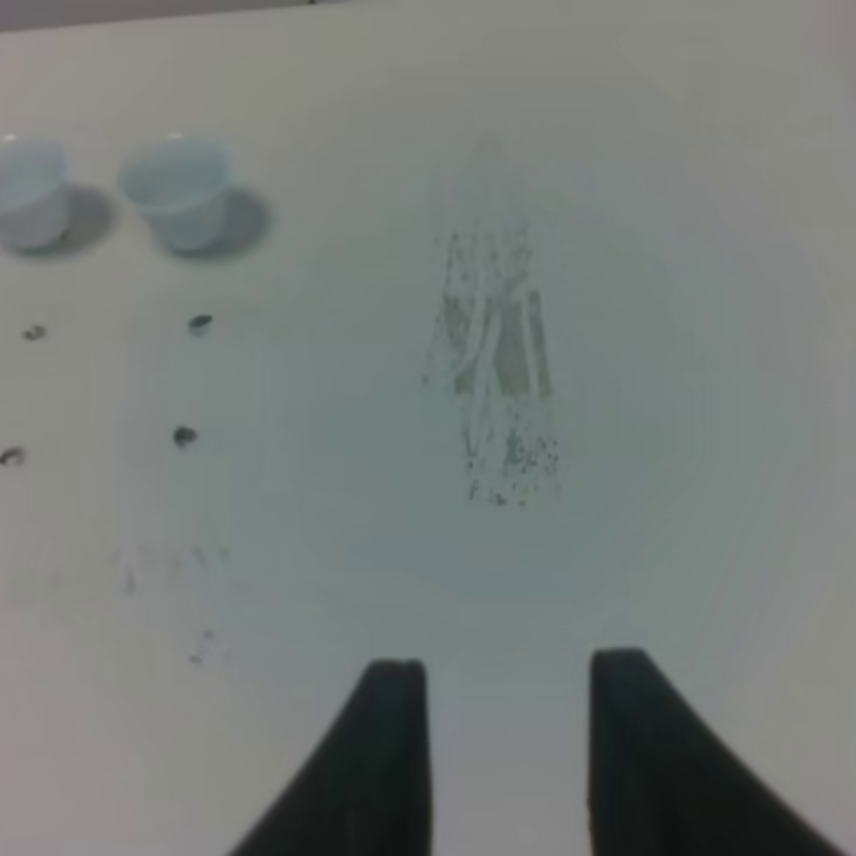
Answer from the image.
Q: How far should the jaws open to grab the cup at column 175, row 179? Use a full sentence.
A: To fit around the cup at column 175, row 179, the fingers should spread 51 millimetres.
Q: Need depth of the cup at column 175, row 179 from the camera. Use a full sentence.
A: The camera depth at the cup at column 175, row 179 is 524 millimetres.
